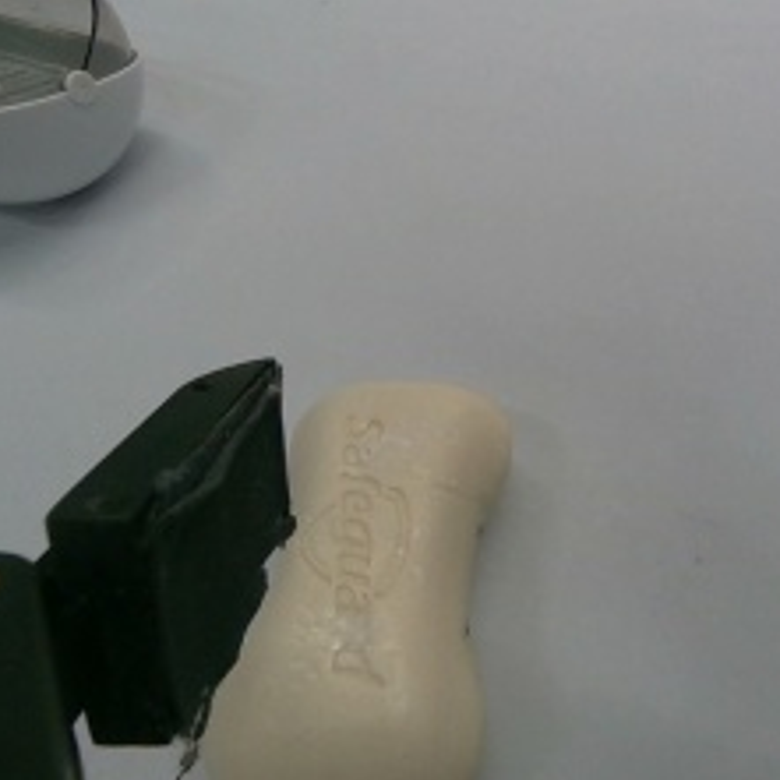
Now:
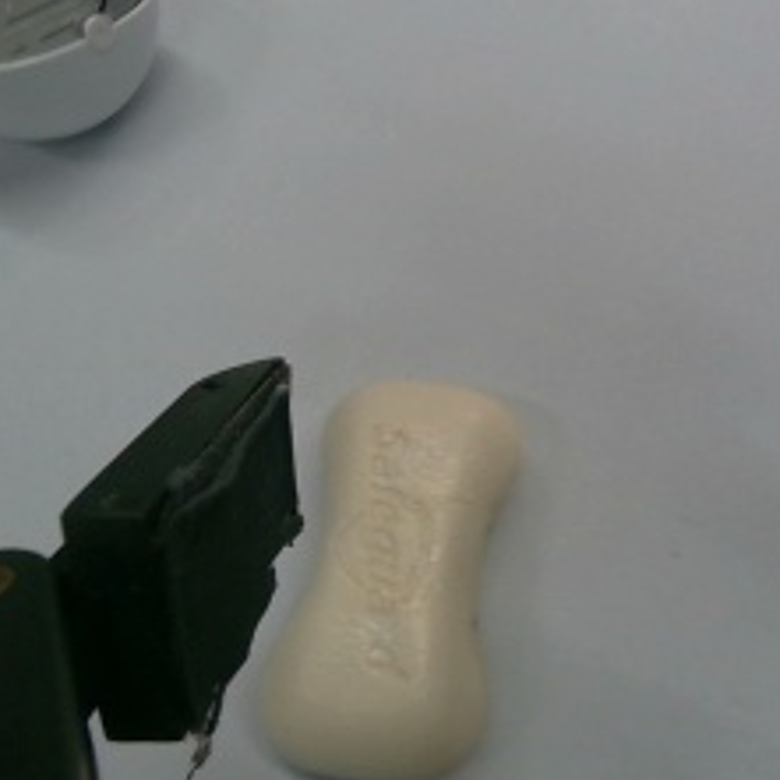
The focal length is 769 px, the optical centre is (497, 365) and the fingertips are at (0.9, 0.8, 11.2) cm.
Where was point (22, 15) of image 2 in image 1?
[11, 93]
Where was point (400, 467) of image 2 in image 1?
[375, 455]
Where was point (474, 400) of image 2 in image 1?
[460, 395]
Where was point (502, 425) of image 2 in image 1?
[490, 418]
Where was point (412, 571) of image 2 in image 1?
[388, 563]
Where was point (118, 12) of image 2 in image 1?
[101, 73]
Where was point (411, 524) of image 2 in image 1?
[387, 513]
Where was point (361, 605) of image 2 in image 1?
[330, 602]
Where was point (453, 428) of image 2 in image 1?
[434, 417]
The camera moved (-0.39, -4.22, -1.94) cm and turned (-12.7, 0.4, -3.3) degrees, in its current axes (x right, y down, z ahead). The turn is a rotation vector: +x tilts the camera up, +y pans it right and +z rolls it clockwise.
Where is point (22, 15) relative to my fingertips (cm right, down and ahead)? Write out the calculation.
Same point in image 1: (11, 93)
Lens distortion: small
Without the rotation = (11, 93) rotated by (12.7, -0.4, 3.3) degrees = (-31, -154)
Parallax in y = -154 - 15 = -169 px
Pixels from centre = -154 - 365 = -519 px
Depth = (focal length · move down - pixels from centre · move ahead) / parallax = (769 · (-4.22) - (-519) · (-1.94)) / (-169) = (-3245.18 - 1006.86) / (-169) = -4252.04 / (-169) = 25.2 cm
Right of the camera ≈ -15.8 cm
Down from the camera ≈ -11.6 cm
From the fingertips = (right, down, depth) - fingertips = (-15.8, -11.6, 25.2) - (0.9, 0.8, 11.2) = (-16.7, -12.4, 14.0) cm
Between the fingers? no
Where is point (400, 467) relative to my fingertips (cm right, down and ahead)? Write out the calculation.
Same point in image 1: (375, 455)
Lens distortion: small
Without the rotation = (375, 455) rotated by (12.7, -0.4, 3.3) degrees = (369, 277)
Parallax in y = 277 - 467 = -190 px
Pixels from centre = 277 - 365 = -88 px
Depth = (focal length · move down - pixels from centre · move ahead) / parallax = (769 · (-4.22) - (-88) · (-1.94)) / (-190) = (-3245.18 - 170.72) / (-190) = -3415.9 / (-190) = 18.0 cm
Right of the camera = (x - centre x) · depth / focal length = (400 - 497) · 18.0 / 769 = -2.3 cm
Down from the camera = (y - centre y) · depth / focal length = (467 - 365) · 18.0 / 769 = 2.4 cm
From the fingertips = (right, down, depth) - fingertips = (-2.3, 2.4, 18.0) - (0.9, 0.8, 11.2) = (-3.2, 1.6, 6.8) cm
Between the fingers? no
